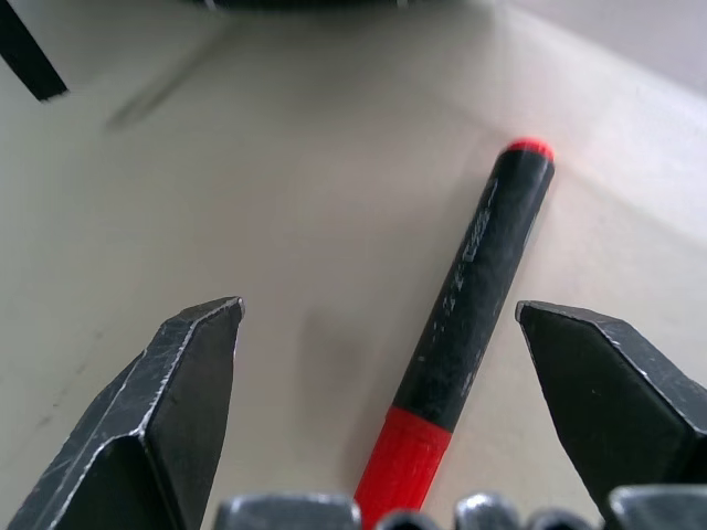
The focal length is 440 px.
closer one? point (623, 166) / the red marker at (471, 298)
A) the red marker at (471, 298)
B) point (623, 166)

A

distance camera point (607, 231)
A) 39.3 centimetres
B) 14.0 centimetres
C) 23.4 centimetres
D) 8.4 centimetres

B

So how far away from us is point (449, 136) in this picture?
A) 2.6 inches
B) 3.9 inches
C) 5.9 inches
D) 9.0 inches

C

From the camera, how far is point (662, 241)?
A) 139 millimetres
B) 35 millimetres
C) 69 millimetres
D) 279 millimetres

A

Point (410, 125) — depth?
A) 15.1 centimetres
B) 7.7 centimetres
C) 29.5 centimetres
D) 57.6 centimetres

A

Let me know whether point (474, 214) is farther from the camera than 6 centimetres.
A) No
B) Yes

B

